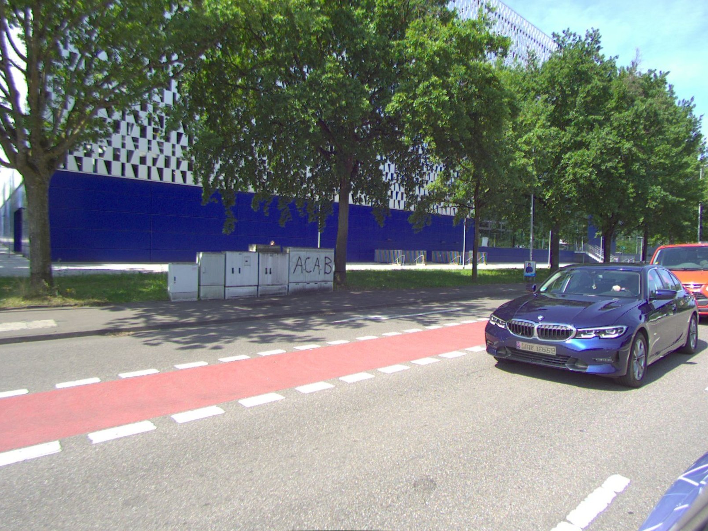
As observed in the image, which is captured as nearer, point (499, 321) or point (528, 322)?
point (528, 322)

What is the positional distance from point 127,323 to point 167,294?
3463 mm

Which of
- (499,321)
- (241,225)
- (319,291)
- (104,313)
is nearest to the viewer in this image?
(499,321)

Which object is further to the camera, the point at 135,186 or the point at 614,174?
the point at 614,174

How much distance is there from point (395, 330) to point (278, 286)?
22.4 feet

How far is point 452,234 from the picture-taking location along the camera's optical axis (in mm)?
46075

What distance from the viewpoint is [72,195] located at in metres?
23.2

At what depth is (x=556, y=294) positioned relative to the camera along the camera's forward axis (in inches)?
251

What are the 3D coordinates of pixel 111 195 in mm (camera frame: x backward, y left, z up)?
(-24485, 13785, 3810)

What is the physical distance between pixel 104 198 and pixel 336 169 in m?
15.7

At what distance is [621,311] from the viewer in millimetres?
5299

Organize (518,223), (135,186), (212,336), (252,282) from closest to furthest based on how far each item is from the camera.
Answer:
(212,336), (252,282), (135,186), (518,223)

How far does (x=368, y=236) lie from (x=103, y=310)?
94.0 ft

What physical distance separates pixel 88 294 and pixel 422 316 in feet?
29.5

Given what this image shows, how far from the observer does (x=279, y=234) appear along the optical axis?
3203cm

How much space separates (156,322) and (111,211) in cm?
1826

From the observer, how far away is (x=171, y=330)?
9.13 m

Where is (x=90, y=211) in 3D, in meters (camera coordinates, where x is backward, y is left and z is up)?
(-23.81, 14.59, 2.86)

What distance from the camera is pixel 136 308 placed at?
1123 centimetres

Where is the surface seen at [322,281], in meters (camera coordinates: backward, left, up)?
(-16.31, 1.18, -0.55)

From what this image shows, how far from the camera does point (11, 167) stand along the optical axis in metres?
10.7

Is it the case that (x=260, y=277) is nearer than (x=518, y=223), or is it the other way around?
(x=260, y=277)

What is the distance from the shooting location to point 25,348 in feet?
23.4
